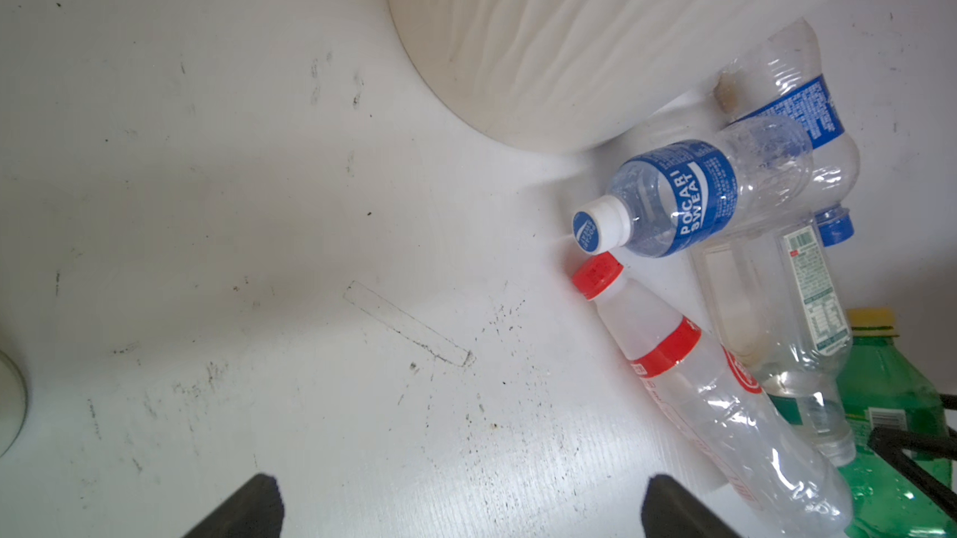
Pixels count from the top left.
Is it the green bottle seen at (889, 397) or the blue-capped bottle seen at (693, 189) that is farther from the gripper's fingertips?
green bottle
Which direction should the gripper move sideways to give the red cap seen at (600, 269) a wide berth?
left
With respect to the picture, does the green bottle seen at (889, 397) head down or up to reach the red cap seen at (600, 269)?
up
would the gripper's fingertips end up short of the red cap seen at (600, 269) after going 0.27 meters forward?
No
